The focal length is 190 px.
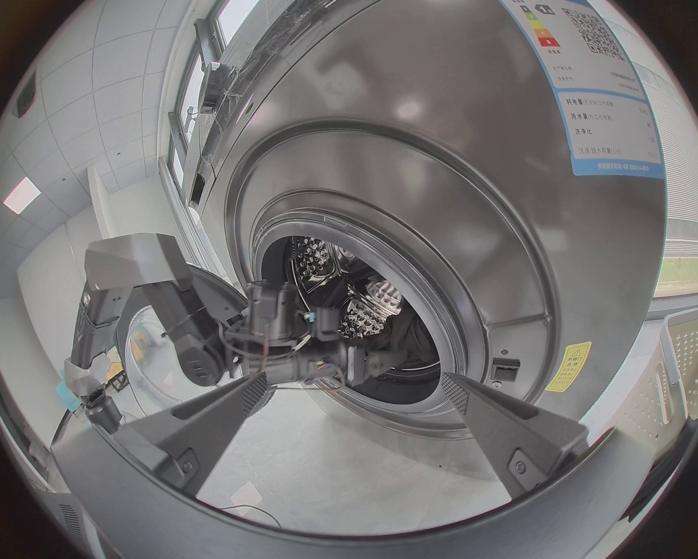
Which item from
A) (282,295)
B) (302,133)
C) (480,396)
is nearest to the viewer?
(480,396)

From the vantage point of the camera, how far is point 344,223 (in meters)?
0.14

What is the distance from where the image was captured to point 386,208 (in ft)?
0.37

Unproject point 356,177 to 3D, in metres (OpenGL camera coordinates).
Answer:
(0.004, 0.065, -0.112)

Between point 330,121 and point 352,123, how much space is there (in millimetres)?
16

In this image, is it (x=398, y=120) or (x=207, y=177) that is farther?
(x=207, y=177)

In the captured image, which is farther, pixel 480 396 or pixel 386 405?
pixel 386 405

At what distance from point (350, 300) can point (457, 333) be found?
19.19 inches

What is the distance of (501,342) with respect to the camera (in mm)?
108

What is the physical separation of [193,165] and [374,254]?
318 mm

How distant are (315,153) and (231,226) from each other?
0.20 m

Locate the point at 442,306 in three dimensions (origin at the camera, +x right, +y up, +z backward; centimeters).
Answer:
(6.5, -1.9, -12.4)

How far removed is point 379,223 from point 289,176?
8.9cm

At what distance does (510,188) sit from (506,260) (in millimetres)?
38

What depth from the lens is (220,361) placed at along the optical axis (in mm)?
174

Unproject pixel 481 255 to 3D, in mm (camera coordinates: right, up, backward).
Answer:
(73, 13, -92)

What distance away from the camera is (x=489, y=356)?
0.12 metres

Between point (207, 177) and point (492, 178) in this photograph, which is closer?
point (492, 178)

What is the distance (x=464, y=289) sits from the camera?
0.11m

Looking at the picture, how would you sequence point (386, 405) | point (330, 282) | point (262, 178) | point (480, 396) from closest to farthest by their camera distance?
1. point (480, 396)
2. point (262, 178)
3. point (386, 405)
4. point (330, 282)

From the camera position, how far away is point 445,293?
0.12 metres

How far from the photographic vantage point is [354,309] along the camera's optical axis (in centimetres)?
59.1

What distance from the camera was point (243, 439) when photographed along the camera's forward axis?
0.56 metres
